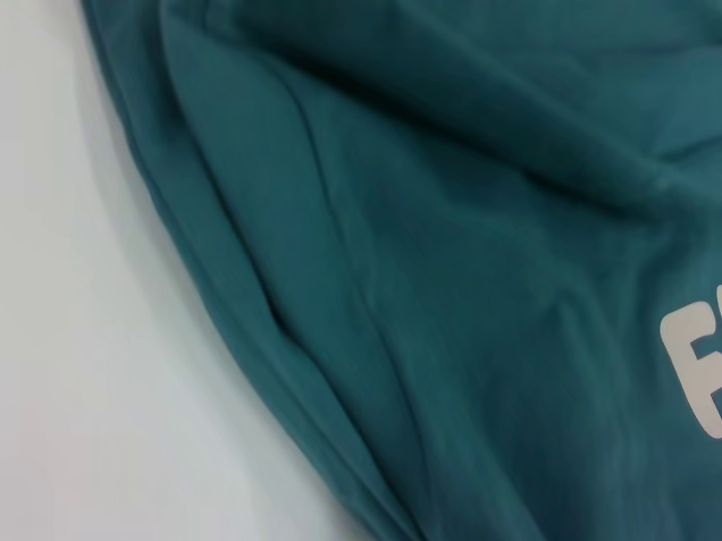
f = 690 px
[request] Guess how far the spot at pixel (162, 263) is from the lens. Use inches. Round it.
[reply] 8 in
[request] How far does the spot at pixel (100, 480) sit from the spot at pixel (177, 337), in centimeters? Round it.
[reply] 4 cm
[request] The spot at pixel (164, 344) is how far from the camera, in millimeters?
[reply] 187 mm
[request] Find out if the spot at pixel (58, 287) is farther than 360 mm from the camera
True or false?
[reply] False
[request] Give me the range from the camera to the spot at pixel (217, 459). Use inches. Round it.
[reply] 7 in
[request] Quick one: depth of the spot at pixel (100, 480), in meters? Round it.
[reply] 0.17 m
